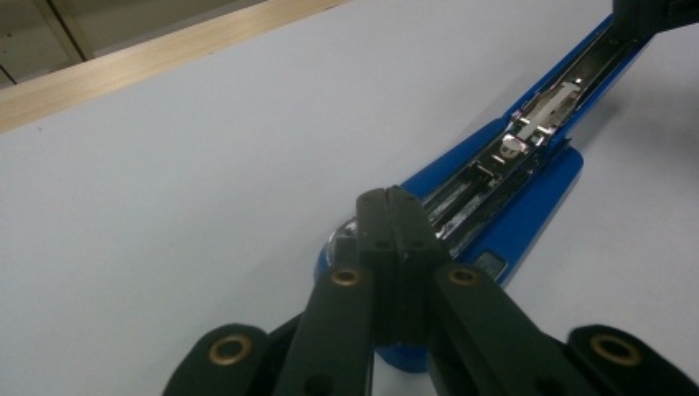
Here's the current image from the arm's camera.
Tell me how far into the scene pixel column 58, row 109 sits, measured from the camera.
A: 71 mm
B: 38 mm
C: 132 mm
D: 245 mm
Answer:
D
Between pixel column 40, row 370 and pixel column 70, row 144, how far is it?
A: 257 mm
B: 121 mm
C: 546 mm
Answer:
B
Could you estimate how far pixel column 220, row 297 is from the camera?
A: 133 mm
B: 83 mm
Answer:
A
I want to know how far pixel column 70, row 144 is from the camera.
A: 120 mm
B: 188 mm
Answer:
B
Pixel column 226, row 248 is how far from the camera?
A: 147 mm
B: 77 mm
Answer:
A
I'm trying to figure out if pixel column 170, row 220 or pixel column 628, row 312 is closer to the camera. Which?
A: pixel column 628, row 312
B: pixel column 170, row 220
Answer:
A
Give the depth of pixel column 40, row 370 relative to the camera.
A: 179 mm
B: 116 mm
Answer:
B
